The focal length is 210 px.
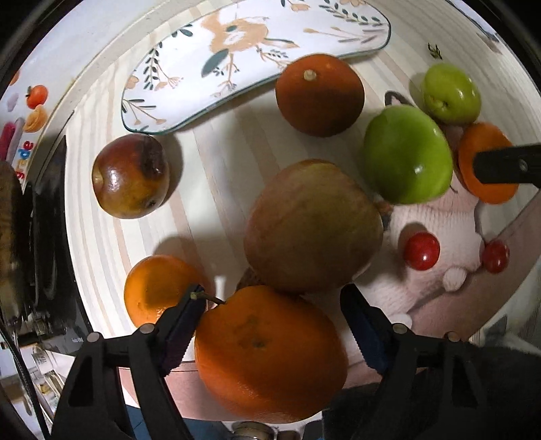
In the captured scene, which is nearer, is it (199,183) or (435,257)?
(435,257)

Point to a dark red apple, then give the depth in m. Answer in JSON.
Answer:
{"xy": [130, 176], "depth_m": 0.099}

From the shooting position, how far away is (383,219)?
0.355ft

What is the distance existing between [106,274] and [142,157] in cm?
13.1

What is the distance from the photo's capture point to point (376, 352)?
6.2cm

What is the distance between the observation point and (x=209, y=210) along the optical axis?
0.13 m

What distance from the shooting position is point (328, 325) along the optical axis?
8.3cm

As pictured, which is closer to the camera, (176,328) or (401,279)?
(176,328)

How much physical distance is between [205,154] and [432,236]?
15.1 centimetres

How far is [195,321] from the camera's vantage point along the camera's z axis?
0.09m

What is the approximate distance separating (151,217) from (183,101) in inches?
3.65

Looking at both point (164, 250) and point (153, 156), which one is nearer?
point (153, 156)

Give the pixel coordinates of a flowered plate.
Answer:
[256, 43]

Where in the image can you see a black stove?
(50, 220)

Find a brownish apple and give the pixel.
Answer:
[312, 226]

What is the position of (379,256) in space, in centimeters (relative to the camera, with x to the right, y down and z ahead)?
(6.2, 1.5, 10.8)

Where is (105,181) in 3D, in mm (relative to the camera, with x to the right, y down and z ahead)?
(-101, -29, 93)

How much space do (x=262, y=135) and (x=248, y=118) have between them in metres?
0.02

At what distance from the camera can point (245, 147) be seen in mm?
123

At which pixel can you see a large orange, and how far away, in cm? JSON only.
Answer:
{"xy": [270, 352], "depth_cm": 6.8}

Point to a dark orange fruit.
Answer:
[320,95]

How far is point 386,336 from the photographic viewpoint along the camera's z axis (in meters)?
0.06

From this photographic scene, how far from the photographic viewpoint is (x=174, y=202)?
0.436ft
